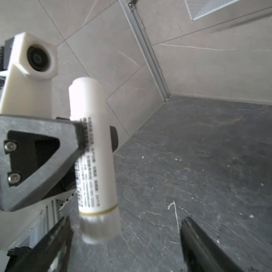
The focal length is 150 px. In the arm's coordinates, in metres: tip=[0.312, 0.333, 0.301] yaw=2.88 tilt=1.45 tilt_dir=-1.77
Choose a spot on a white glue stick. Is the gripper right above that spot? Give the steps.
White glue stick: at (93, 153)
Going straight down, the gripper lands at: (124, 223)
Error right in the picture ≈ 0.002 m
Error up in the picture ≈ 0.019 m
Picture right, in the arm's axes = (cos(yaw), sin(yaw)) = (cos(2.88), sin(2.88)) = (-0.966, 0.259)
Picture up, in the arm's axes = (-sin(yaw), cos(yaw)) = (-0.259, -0.966)
Move = error right * picture right + error up * picture up = 0.002 * (-0.966, 0.259) + 0.019 * (-0.259, -0.966) = (-0.007, -0.018) m
Goal = tip + move = (0.312, 0.333) + (-0.007, -0.018) = (0.305, 0.315) m
Length of the move = sqrt((-0.007)^2 + (-0.018)^2) = 0.019 m
Lined up (within 0.02 m)? 0.019 < 0.02, so yes
